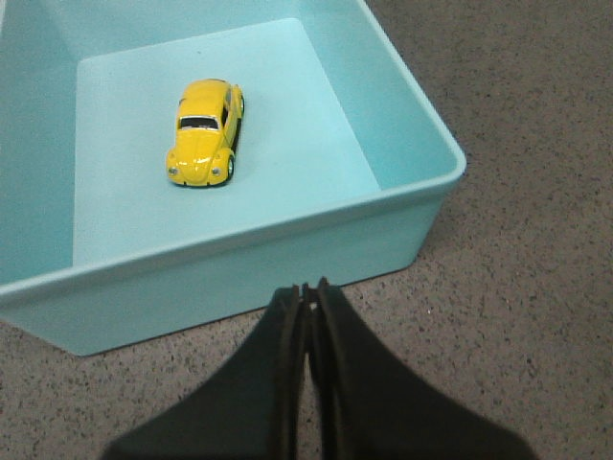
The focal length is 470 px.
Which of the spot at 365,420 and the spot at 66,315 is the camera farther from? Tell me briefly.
the spot at 66,315
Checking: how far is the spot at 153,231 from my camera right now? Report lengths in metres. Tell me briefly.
That's 0.334 m.
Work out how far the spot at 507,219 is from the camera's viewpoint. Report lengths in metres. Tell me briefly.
The spot at 507,219 sits about 0.325 m away.
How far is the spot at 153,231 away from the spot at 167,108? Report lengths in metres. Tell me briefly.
Estimated: 0.126 m.
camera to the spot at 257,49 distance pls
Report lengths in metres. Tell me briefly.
Somewhere near 0.448 m.
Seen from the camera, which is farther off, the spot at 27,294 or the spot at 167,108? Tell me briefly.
The more distant is the spot at 167,108.
